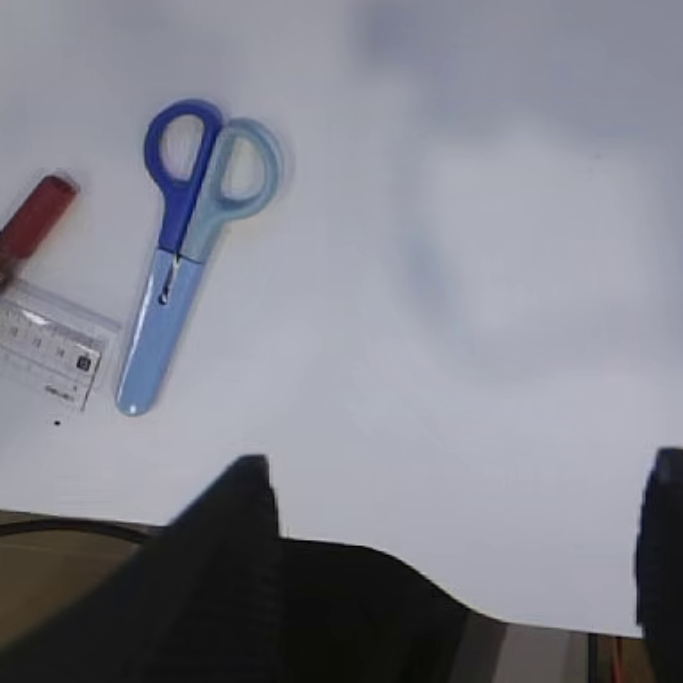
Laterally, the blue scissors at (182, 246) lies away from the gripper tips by 3.8 in left.
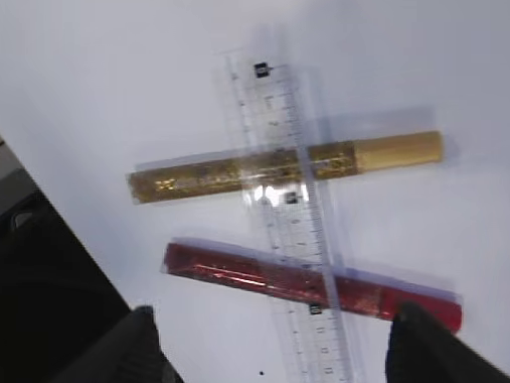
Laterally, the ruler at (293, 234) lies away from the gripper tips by 0.4 in right.
